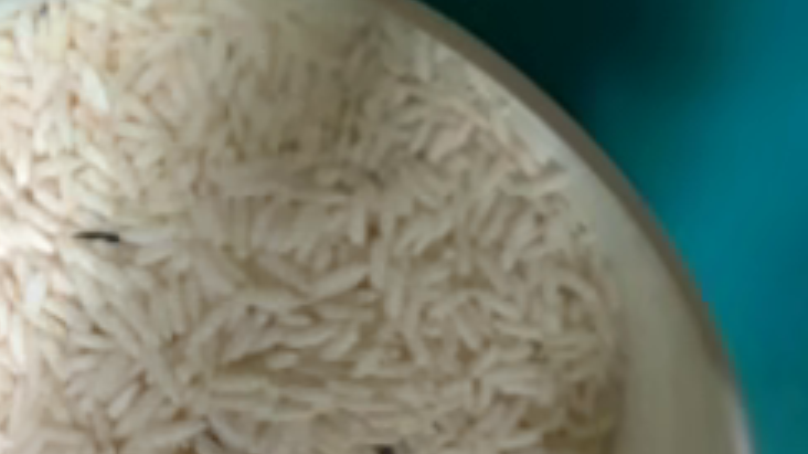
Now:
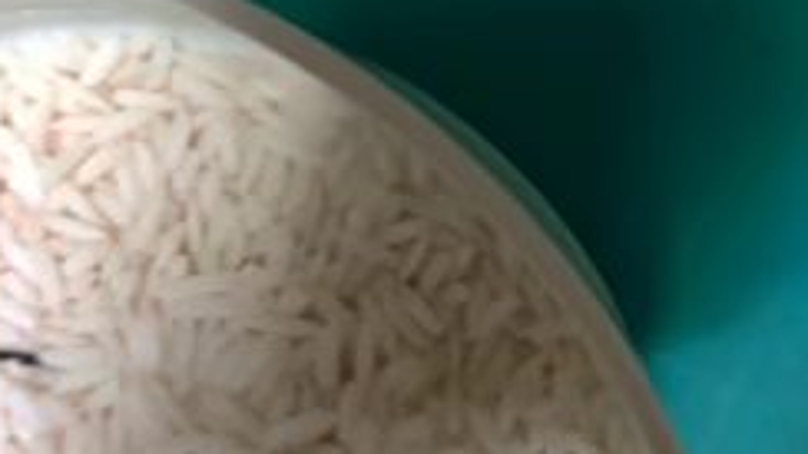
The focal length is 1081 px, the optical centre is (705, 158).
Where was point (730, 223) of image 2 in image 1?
[669, 110]
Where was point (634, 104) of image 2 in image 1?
[592, 7]
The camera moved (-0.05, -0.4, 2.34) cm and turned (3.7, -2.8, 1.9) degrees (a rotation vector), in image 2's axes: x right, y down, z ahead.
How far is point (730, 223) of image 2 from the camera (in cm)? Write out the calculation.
Match in image 1: (669, 110)
Lens distortion: small
With the camera's turn undone = (669, 110) rotated by (-3.7, 2.8, -1.9) degrees = (721, 180)
Parallax in y = 180 - 223 = -43 px
Pixels from centre = 180 - 158 = 22 px
Depth = (focal length * move down - pixels from centre * move ahead) / parallax = (1081 * (-0.4) - 22 * 2.34) / (-43) = (-432.4 - 51.48) / (-43) = -483.88 / (-43) = 11.3 cm
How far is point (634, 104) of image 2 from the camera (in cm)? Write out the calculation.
Match in image 1: (592, 7)
Lens distortion: small
With the camera's turn undone = (592, 7) rotated by (-3.7, 2.8, -1.9) degrees = (642, 81)
Parallax in y = 81 - 104 = -23 px
Pixels from centre = 81 - 158 = -77 px
Depth = (focal length * move down - pixels from centre * move ahead) / parallax = (1081 * (-0.4) - (-77) * 2.34) / (-23) = (-432.4 - (-180.18)) / (-23) = -252.22 / (-23) = 11.0 cm
